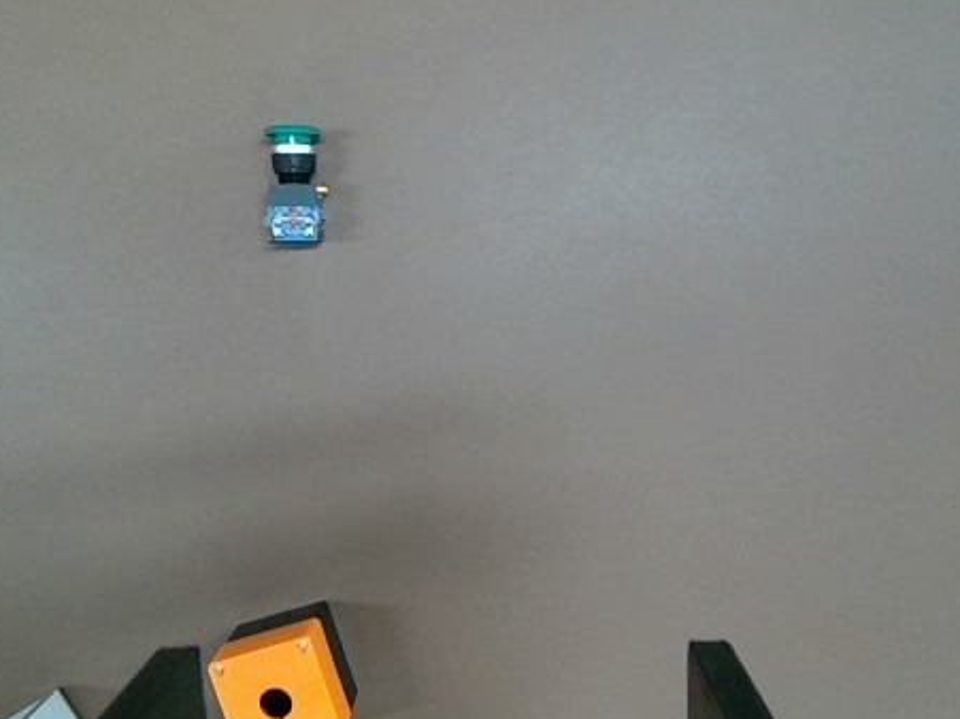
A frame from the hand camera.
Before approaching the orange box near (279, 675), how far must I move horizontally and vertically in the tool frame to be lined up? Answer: left by 0.131 m; down by 0.191 m
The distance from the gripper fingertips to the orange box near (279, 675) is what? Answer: roughly 0.426 m
